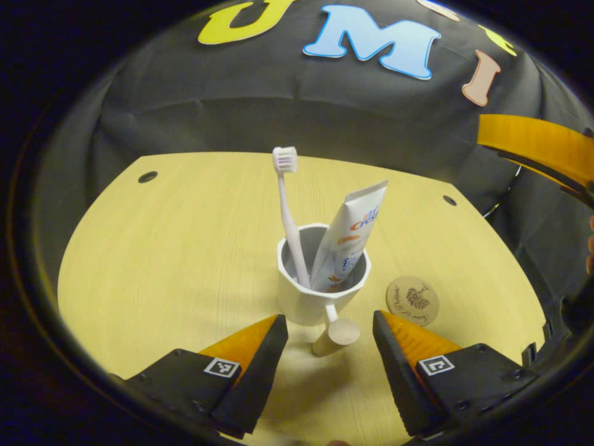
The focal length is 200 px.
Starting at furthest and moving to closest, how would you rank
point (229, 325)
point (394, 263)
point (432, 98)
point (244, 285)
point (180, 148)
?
1. point (180, 148)
2. point (432, 98)
3. point (394, 263)
4. point (244, 285)
5. point (229, 325)

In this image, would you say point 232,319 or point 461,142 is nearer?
point 232,319

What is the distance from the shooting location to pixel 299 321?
20.2cm

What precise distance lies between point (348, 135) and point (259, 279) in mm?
505

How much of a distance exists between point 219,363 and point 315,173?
1.644 feet

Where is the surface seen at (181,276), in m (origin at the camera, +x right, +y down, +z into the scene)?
(-0.164, 0.080, 0.233)

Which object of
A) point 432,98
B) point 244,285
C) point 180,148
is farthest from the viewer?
point 180,148

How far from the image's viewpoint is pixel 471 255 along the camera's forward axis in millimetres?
334

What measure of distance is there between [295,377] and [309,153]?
603 millimetres

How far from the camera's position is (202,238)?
290mm

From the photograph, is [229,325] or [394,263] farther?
[394,263]

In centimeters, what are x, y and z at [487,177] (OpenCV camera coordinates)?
(77.0, -23.2, 51.3)

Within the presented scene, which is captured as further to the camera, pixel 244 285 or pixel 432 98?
pixel 432 98

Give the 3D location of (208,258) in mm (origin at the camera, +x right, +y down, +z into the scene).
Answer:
(-130, 56, 264)

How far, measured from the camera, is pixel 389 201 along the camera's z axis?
0.451m

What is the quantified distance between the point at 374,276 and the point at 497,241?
54.5 cm

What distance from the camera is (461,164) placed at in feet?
1.704

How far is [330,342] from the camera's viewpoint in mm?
115

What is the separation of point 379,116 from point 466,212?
471 millimetres

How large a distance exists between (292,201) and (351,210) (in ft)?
0.919

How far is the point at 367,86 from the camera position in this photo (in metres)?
0.396

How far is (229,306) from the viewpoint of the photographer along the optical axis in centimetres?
21.4

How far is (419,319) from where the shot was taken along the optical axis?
0.215m
